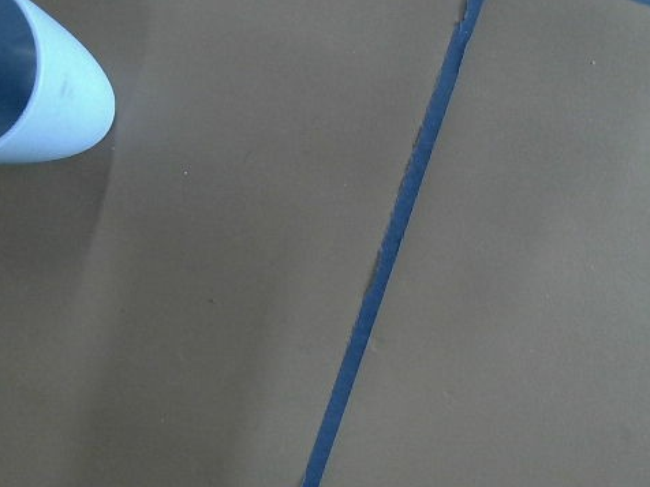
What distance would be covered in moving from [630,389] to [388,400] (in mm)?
134

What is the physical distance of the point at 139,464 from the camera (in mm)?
368

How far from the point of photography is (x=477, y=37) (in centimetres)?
34.2

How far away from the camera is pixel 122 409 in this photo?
36.7 centimetres

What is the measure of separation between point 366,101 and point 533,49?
0.095 metres

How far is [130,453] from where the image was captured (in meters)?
0.368

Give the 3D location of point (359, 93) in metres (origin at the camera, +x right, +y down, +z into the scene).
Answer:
(0.019, -0.083, 0.348)

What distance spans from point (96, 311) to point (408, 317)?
0.177 m

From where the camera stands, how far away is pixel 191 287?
36.0 cm

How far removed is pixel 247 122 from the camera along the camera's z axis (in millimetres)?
353

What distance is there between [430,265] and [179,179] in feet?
0.488

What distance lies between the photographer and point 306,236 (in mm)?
354

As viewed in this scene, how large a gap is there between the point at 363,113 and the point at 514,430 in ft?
0.643

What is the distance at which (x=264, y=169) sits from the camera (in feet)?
1.160

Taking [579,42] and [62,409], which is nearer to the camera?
[579,42]

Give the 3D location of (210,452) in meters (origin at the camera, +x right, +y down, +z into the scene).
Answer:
(-0.065, 0.119, 0.364)

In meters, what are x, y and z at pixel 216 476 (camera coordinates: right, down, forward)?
(-0.062, 0.134, 0.365)

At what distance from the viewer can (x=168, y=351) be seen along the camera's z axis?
0.363 meters

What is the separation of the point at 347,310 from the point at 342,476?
95 mm
